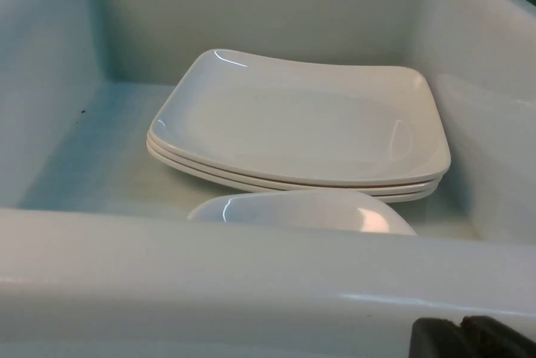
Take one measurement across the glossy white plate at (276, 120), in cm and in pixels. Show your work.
Actual size ~ 23.1 cm
Opposite edges: (162, 107), (444, 134)
Apparent size = sqrt((444 - 162)**2 + (134 - 107)**2) = 283 px
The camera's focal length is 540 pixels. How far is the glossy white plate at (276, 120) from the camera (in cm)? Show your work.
Depth = focal length * actual size / apparent size = 540 * 23.1 / 283 = 44.1 cm
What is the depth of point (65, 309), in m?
0.129
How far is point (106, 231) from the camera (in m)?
0.139
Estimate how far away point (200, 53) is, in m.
0.577
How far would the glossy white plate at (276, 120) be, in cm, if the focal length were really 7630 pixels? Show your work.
Depth = focal length * actual size / apparent size = 7630 * 23.1 / 283 = 622.8 cm
